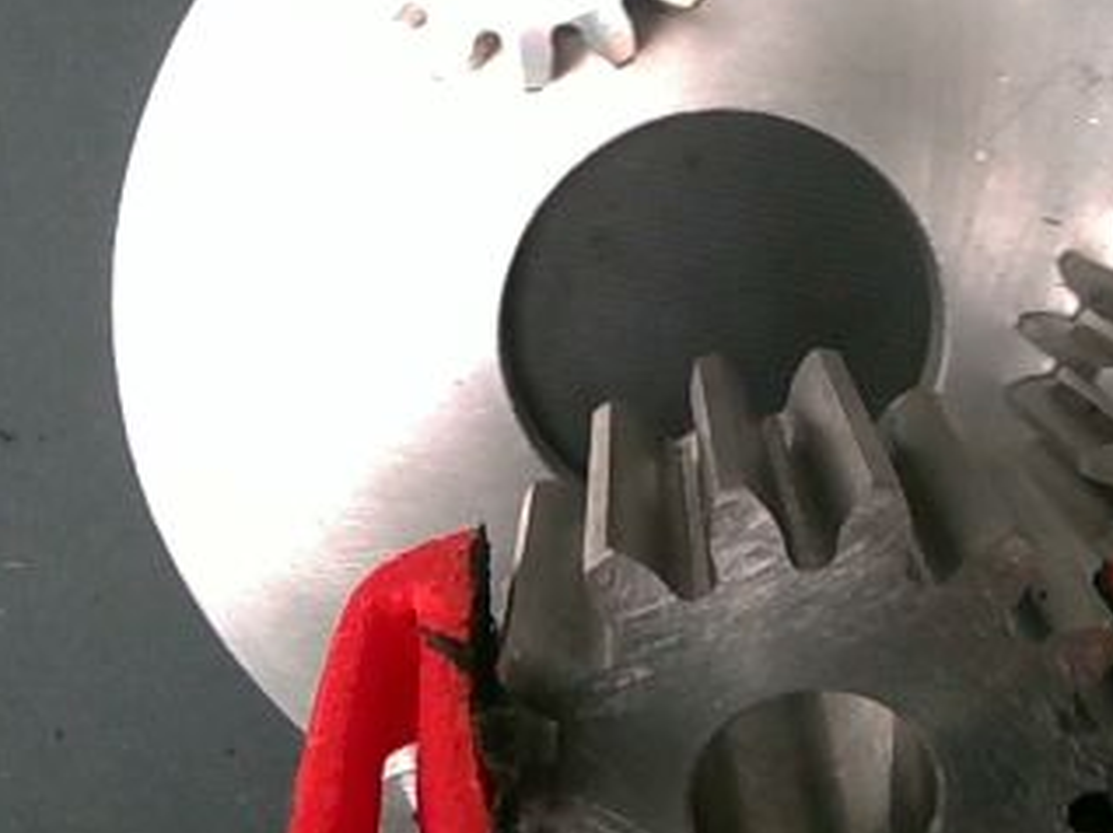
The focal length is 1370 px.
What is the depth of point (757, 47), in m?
0.15
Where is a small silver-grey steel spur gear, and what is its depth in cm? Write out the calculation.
Position in the image: (803, 663)
Edges: (544, 733), (1103, 697)
Size in the image = sqrt((1103 - 544)**2 + (733 - 697)**2) = 560 px
True size ~ 3.3 cm
Depth = focal length * true size / size in the image = 1370 * 3.3 / 560 = 8.1 cm
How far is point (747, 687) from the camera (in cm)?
8.0
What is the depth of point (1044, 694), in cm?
8.0
